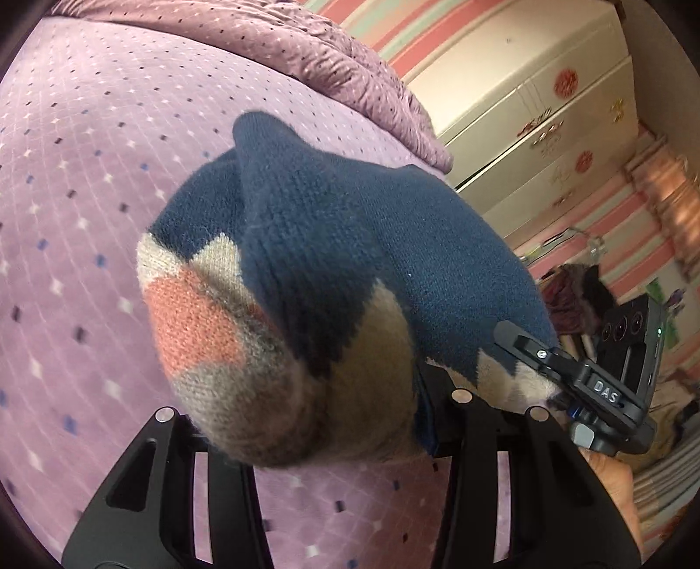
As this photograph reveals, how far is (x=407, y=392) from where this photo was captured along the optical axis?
92mm

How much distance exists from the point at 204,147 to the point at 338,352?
248mm

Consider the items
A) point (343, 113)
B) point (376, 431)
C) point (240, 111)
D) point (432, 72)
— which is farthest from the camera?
point (432, 72)

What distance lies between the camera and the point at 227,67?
1.091ft

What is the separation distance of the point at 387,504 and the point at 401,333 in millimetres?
142

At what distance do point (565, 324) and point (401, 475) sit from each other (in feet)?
5.505

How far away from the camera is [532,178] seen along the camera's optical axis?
4.542ft

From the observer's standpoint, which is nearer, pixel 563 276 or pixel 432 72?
pixel 432 72

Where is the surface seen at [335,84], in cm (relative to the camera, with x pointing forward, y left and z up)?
(56.7, 3.7, 50.9)

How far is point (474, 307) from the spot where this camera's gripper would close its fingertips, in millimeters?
90

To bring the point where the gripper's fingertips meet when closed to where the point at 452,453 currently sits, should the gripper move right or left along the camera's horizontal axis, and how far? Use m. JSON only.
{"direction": "right", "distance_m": 0.031}

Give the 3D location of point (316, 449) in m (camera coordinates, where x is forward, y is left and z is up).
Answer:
(0.076, 0.011, -0.056)

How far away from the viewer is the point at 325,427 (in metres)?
0.079

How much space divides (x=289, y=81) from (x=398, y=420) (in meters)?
0.647

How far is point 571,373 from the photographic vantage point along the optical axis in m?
0.125

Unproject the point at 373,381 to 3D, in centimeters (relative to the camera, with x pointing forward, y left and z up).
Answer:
(8.8, -0.8, -3.5)

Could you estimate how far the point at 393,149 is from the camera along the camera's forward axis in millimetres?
630

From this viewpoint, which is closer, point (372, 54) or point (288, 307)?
point (288, 307)

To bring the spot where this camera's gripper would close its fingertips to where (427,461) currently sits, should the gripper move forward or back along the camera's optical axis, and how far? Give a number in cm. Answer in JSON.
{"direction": "forward", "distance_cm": 5.2}

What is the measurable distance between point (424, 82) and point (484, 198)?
813 millimetres

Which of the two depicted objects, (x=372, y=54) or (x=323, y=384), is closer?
(x=323, y=384)

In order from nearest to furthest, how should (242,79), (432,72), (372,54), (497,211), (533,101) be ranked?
1. (242,79)
2. (372,54)
3. (533,101)
4. (432,72)
5. (497,211)

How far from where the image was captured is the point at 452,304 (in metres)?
0.161

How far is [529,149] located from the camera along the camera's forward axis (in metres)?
1.164

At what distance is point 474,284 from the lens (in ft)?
0.560

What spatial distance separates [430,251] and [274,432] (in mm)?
150

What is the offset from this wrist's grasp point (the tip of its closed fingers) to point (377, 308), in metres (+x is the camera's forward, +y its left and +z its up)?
(-0.032, -0.011, 0.024)
